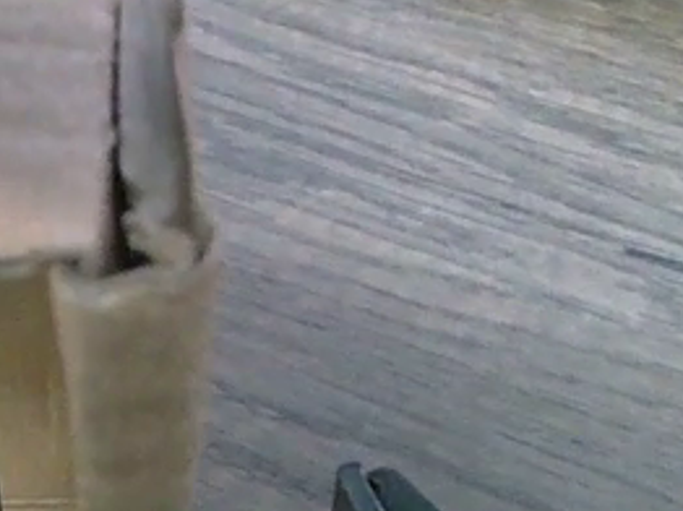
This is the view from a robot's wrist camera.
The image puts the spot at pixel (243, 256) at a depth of 0.167 metres.
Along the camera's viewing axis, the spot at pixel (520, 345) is 0.165 metres out.
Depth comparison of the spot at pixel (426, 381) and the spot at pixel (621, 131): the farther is the spot at pixel (621, 131).
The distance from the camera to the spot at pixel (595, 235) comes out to 0.184 metres.
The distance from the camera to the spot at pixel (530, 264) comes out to 0.177 metres.
